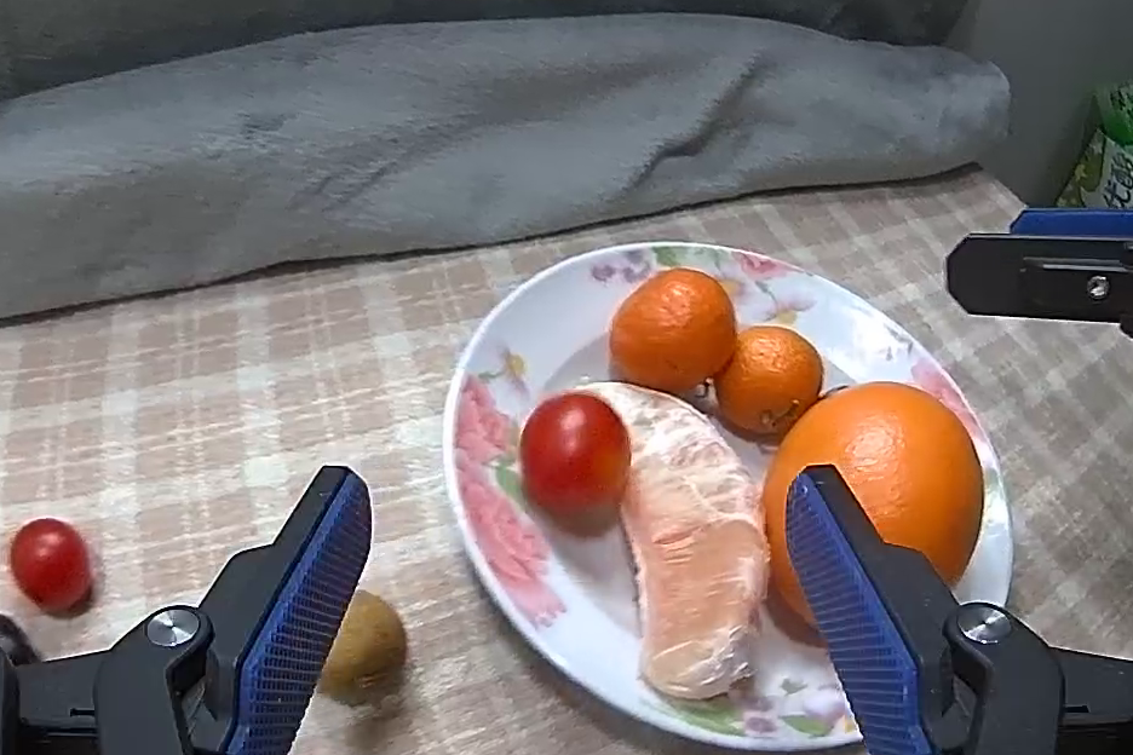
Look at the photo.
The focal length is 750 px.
Edge to edge, the red cherry tomato located at [576, 453] spans 2.9cm.
In terms of distance to the camera, between the grey blanket located at [395, 136] and the small brown kiwi located at [367, 655] the larger belongs to the grey blanket.
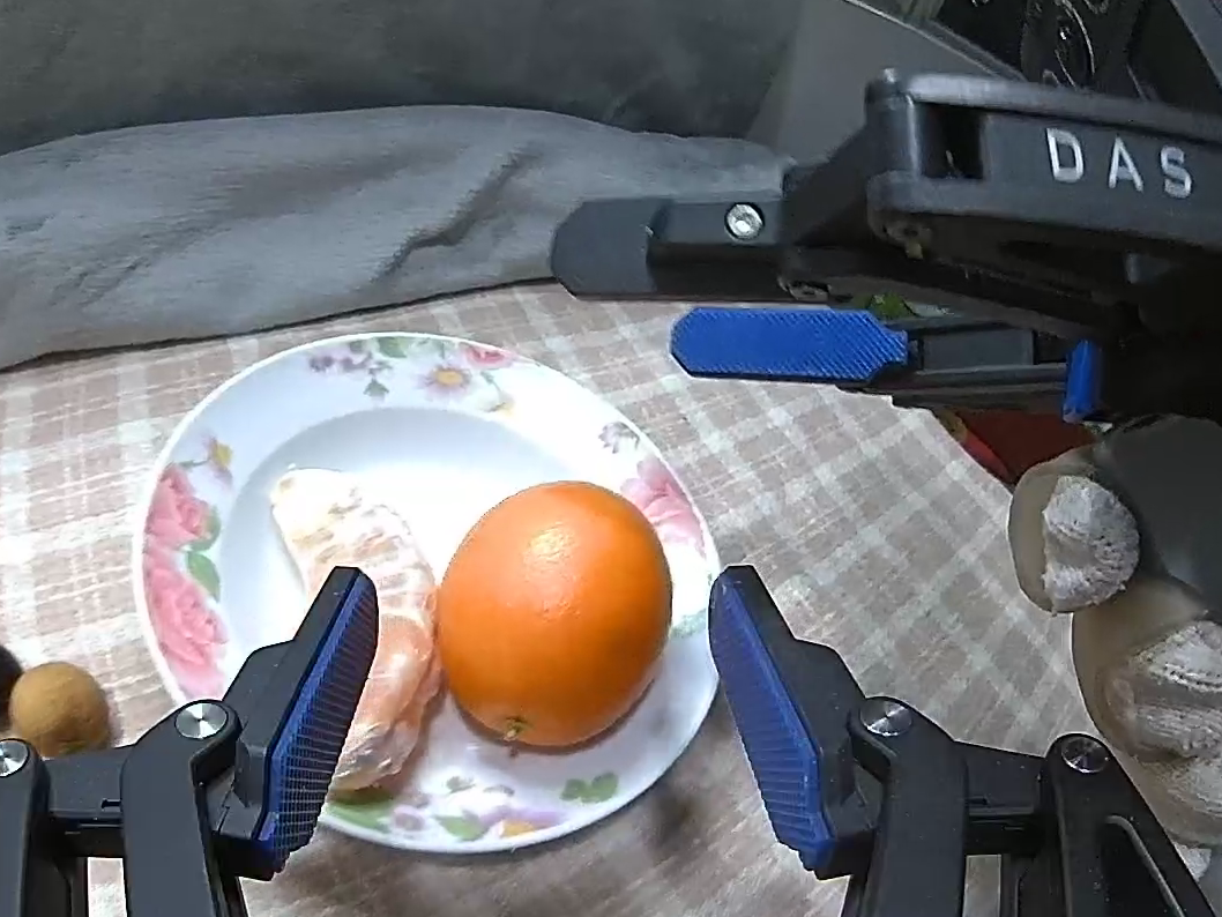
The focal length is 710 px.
Edge to edge, the mandarin located at [554, 601] spans 5.9cm.
In terms of distance to the camera, between the grey blanket located at [221, 225] and the mandarin located at [554, 601] the larger belongs to the grey blanket.
